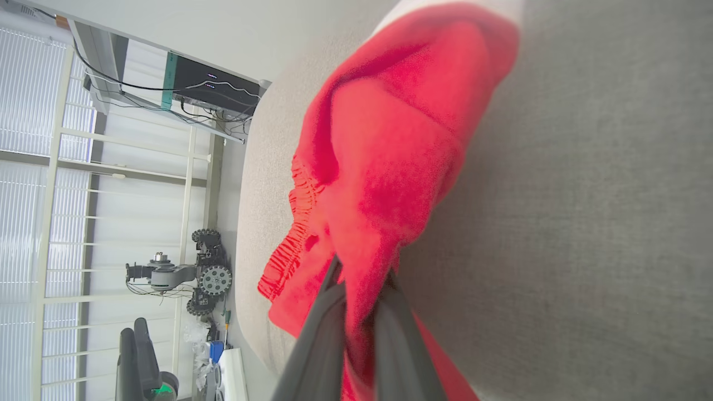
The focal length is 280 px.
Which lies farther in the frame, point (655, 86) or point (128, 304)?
point (128, 304)

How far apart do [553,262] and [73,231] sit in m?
2.812

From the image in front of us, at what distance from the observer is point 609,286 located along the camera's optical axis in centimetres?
9.3

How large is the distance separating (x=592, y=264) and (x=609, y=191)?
0.027 m

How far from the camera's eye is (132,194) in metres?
2.102

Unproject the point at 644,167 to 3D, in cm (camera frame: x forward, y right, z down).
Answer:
(8.7, 9.7, -1.8)

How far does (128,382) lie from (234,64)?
918 mm

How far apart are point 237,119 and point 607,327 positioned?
1.877 meters

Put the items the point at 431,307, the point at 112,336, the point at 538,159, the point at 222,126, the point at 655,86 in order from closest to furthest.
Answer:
the point at 655,86 → the point at 538,159 → the point at 431,307 → the point at 222,126 → the point at 112,336

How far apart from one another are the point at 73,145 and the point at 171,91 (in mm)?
1266

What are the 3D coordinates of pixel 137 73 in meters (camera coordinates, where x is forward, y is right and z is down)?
(1.922, -1.587, -1.084)

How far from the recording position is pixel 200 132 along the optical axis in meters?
2.261

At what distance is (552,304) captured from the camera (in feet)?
0.349

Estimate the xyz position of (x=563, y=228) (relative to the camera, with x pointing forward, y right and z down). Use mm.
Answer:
(105, 82, 2)

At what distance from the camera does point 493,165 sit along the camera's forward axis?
0.130m

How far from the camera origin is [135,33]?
0.724m

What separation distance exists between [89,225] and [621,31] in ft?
9.220

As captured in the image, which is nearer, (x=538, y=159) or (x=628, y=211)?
(x=628, y=211)

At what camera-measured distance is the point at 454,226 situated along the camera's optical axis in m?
0.144

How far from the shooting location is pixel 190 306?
1.986 metres

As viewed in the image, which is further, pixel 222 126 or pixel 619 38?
pixel 222 126

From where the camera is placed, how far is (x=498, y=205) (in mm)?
127

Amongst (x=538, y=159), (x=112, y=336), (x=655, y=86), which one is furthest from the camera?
(x=112, y=336)
